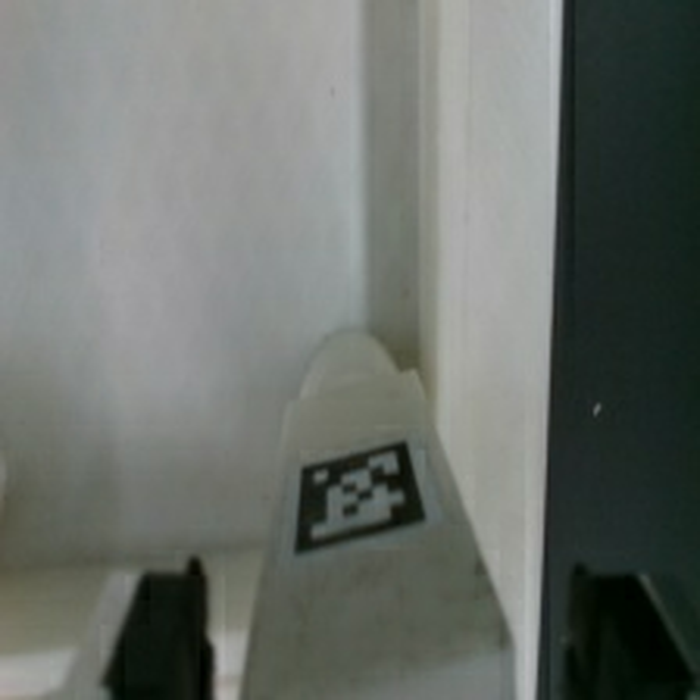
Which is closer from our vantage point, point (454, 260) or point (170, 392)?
point (454, 260)

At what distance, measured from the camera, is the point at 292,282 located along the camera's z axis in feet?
0.452

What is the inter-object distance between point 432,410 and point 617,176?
0.225 feet

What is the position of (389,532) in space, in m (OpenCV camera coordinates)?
(0.005, 0.016, 0.076)

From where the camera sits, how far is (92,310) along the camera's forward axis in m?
0.136

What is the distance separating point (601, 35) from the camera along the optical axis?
0.443 feet

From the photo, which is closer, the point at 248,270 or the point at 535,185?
the point at 535,185

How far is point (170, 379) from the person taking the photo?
0.458 feet

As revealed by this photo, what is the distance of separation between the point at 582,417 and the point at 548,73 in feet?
0.219

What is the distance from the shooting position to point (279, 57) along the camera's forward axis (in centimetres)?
13.0

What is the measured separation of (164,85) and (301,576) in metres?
0.091

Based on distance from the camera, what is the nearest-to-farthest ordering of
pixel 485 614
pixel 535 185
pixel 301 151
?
pixel 485 614, pixel 535 185, pixel 301 151

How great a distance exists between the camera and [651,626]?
71 mm

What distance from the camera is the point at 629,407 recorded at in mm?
149

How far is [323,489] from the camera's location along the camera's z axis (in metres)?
0.087

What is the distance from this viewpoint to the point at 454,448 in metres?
0.118

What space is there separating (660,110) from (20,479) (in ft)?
0.624

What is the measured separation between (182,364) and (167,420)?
11mm

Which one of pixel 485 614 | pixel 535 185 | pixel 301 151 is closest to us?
pixel 485 614

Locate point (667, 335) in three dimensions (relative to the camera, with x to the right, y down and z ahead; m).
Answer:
(0.093, -0.001, 0.147)

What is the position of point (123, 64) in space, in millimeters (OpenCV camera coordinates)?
(-60, -41, 128)

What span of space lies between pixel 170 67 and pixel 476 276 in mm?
84

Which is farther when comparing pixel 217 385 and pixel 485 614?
pixel 217 385
